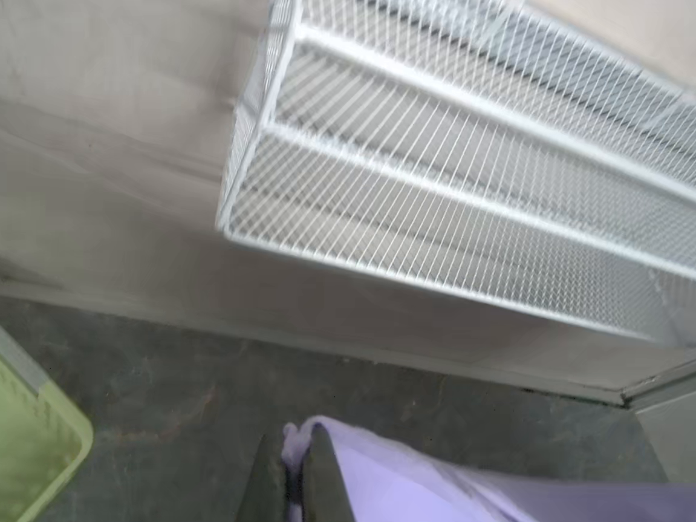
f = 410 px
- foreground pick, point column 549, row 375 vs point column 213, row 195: point column 213, row 195
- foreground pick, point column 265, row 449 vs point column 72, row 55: point column 265, row 449
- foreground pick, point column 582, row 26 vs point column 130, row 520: point column 582, row 26
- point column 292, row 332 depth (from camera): 559 millimeters
